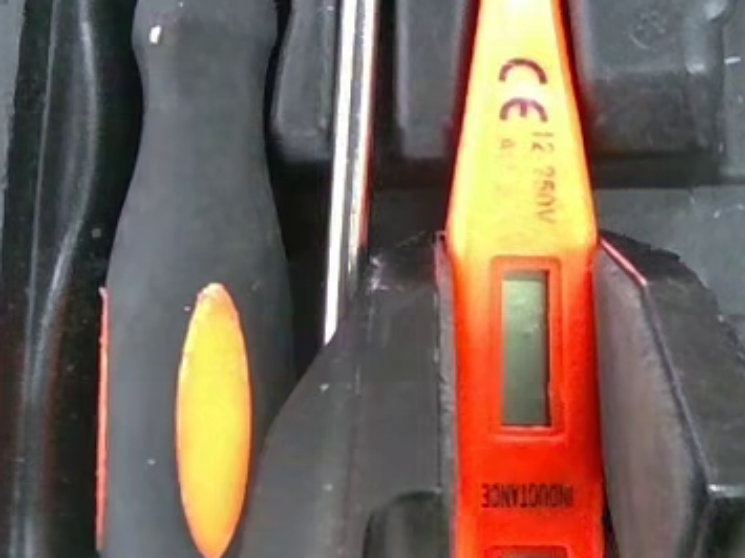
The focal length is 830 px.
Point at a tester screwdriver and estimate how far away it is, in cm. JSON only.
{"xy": [521, 238], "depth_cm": 9.0}
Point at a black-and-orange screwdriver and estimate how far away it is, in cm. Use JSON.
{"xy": [185, 401], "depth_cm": 9.2}
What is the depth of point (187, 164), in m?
0.099
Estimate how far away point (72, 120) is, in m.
0.104
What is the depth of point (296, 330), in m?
0.103
